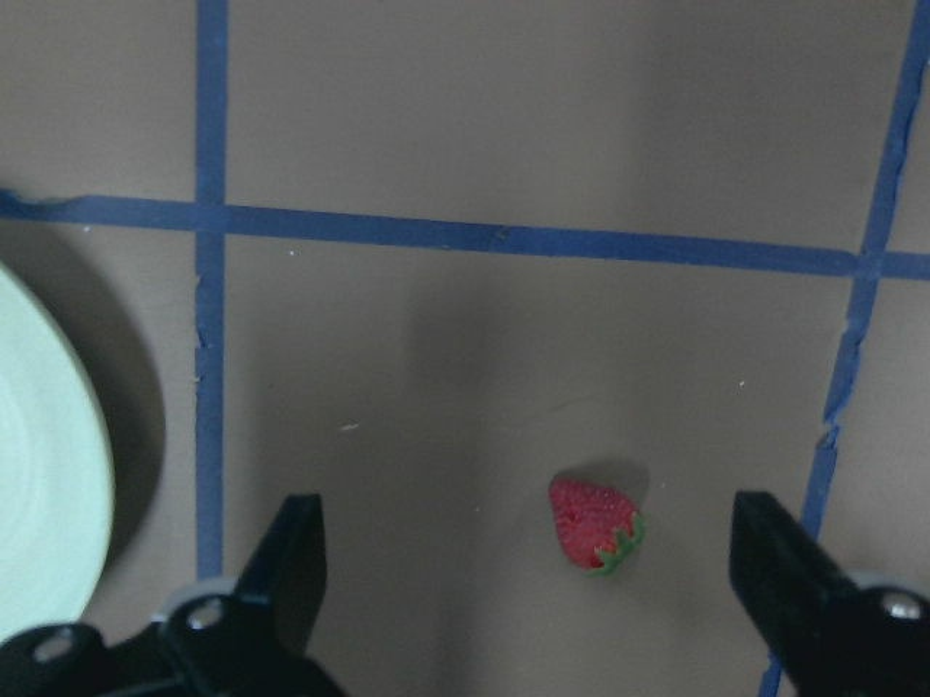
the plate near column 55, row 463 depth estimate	23.1 cm
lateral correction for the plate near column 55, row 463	15.7 cm to the left
